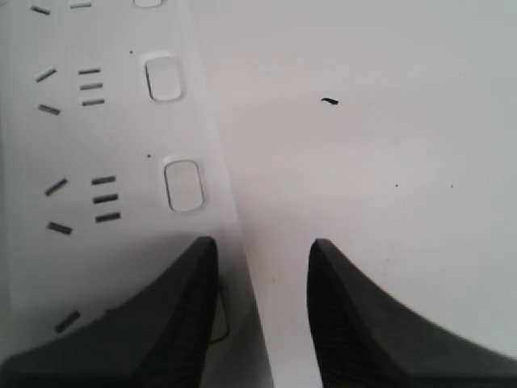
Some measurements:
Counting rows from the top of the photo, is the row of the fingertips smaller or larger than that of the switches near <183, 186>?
larger
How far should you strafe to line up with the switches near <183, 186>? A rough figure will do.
3 cm to the left
